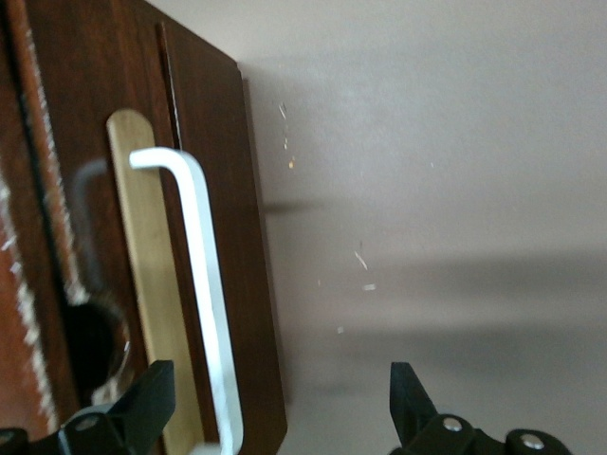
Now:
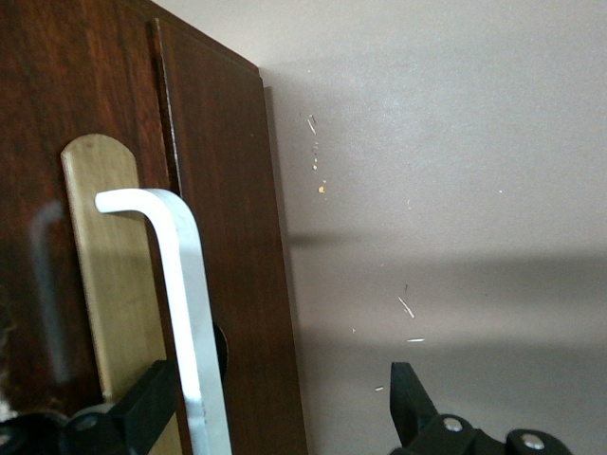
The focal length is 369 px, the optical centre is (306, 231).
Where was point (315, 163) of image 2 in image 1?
[285, 143]
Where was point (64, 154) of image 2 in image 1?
[108, 122]
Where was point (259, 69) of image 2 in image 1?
[237, 63]
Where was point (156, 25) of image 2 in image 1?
[162, 27]
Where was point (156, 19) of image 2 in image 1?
[162, 23]
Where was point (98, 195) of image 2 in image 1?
[131, 154]
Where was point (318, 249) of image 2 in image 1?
[288, 216]
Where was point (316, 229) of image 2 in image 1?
[287, 199]
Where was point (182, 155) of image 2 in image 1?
[183, 130]
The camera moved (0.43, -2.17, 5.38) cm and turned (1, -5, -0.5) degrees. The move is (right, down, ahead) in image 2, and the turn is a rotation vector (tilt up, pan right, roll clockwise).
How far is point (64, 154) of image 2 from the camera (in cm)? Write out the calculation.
Match in image 1: (108, 122)
Lens distortion: small
With the camera's turn undone = (108, 122) rotated by (-1, 5, 0.5) degrees = (149, 132)
Shift in x = 149 - 64 = 85 px
Pixels from centre = 149 - 306 = -157 px
Depth = (focal length * move right - pixels from centre * move ahead) / shift = (369 * 0.43 - (-157) * 5.38) / 85 = (158.67 - (-844.66)) / 85 = 1003.33 / 85 = 11.8 cm
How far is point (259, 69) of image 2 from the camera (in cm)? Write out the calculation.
Match in image 1: (237, 63)
Lens distortion: small
With the camera's turn undone = (237, 63) rotated by (-1, 5, 0.5) degrees = (272, 72)
Shift in x = 272 - 259 = 13 px
Pixels from centre = 272 - 306 = -34 px
Depth = (focal length * move right - pixels from centre * move ahead) / shift = (369 * 0.43 - (-34) * 5.38) / 13 = (158.67 - (-182.92)) / 13 = 341.59 / 13 = 26.3 cm
